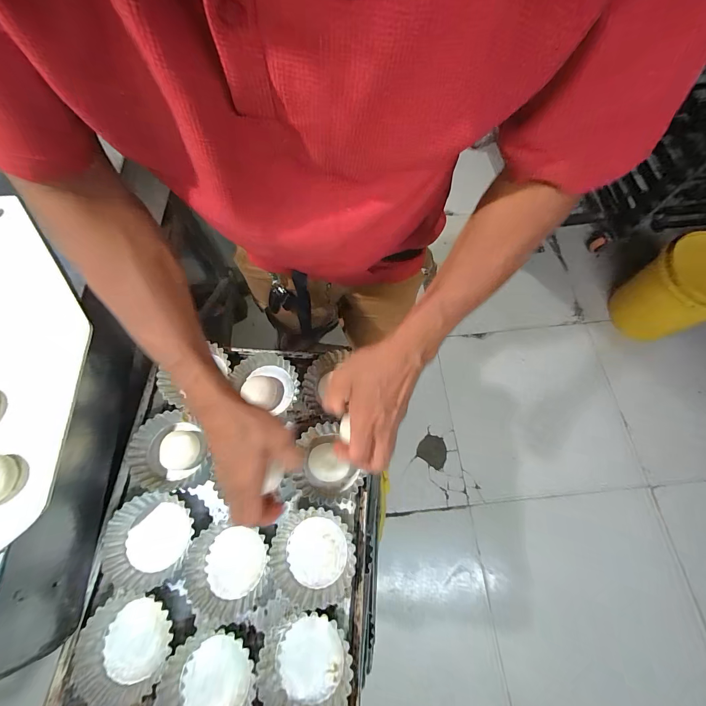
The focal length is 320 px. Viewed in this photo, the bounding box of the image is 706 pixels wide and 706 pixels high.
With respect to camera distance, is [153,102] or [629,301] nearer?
[153,102]

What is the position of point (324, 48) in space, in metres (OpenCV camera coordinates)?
(-0.014, -0.153, 0.162)

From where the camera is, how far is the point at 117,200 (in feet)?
0.897

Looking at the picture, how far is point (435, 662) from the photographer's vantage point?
36.20 inches

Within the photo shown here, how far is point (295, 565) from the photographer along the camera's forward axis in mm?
398

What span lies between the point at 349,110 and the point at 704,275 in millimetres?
1438

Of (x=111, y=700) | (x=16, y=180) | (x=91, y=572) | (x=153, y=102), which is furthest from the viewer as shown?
(x=91, y=572)

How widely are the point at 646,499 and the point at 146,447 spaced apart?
1404mm

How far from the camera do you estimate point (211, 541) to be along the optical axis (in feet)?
1.342

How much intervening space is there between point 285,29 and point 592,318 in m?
1.509

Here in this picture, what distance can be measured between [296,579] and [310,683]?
98mm

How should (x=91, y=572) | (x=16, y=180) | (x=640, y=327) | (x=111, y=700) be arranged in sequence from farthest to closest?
(x=640, y=327) > (x=91, y=572) > (x=111, y=700) > (x=16, y=180)

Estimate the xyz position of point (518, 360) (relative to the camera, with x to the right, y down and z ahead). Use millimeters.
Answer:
(640, 28, 1249)

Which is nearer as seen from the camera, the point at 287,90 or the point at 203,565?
the point at 287,90

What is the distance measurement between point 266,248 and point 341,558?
14.69 inches

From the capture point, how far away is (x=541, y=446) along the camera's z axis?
1.129 metres

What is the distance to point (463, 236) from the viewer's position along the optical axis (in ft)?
1.011

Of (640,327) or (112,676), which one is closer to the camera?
(112,676)

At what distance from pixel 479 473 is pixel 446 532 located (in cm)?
21.4

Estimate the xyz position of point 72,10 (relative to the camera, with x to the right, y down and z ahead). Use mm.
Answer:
(-128, -156, 148)

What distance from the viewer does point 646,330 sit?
118.1 cm

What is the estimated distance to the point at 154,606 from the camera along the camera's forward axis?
38.9cm

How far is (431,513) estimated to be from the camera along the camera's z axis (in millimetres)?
1049
